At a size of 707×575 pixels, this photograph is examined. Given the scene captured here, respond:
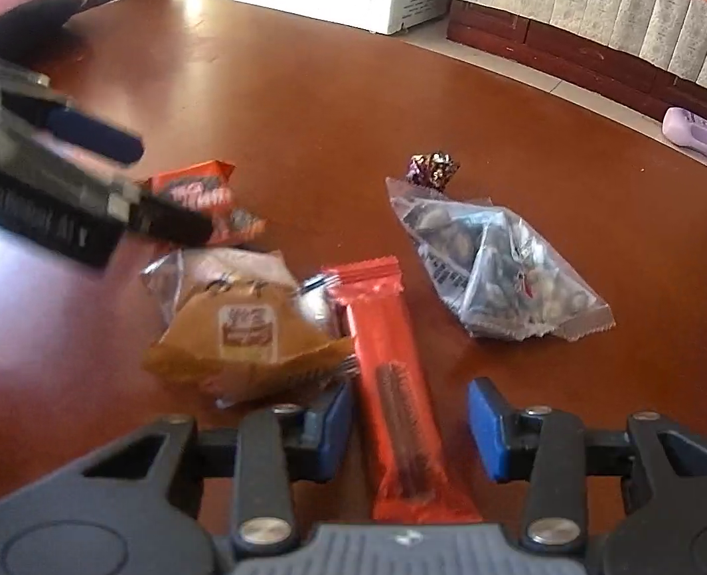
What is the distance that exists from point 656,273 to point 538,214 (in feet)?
0.251

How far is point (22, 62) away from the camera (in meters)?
0.417

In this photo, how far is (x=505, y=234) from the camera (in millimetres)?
195

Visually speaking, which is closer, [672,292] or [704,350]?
[704,350]

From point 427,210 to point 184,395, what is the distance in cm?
12.2

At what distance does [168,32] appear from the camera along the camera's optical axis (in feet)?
1.495

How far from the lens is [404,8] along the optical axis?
5.565 ft

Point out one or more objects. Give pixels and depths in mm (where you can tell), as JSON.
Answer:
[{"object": "small dark candy", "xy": [433, 168], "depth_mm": 243}, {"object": "tan cake pack", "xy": [244, 332], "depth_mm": 154}, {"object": "clear nut bag", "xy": [496, 273]}, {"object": "red bar", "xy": [397, 392], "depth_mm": 166}, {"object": "cloth-draped bench", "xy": [603, 0], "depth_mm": 1324}]

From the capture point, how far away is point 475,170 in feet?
0.955

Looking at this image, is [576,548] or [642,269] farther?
[642,269]

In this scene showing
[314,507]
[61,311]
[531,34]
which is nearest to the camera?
[314,507]

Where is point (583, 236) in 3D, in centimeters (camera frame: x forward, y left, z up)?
(25.5, -12.8, 2.8)

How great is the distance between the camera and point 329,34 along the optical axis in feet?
1.486

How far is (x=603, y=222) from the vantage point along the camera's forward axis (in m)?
0.264

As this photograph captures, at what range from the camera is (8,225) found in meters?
0.122

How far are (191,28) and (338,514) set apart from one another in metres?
0.500

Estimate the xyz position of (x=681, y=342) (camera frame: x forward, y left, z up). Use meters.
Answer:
(0.203, -0.159, -0.029)

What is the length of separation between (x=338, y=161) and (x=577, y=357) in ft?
0.580
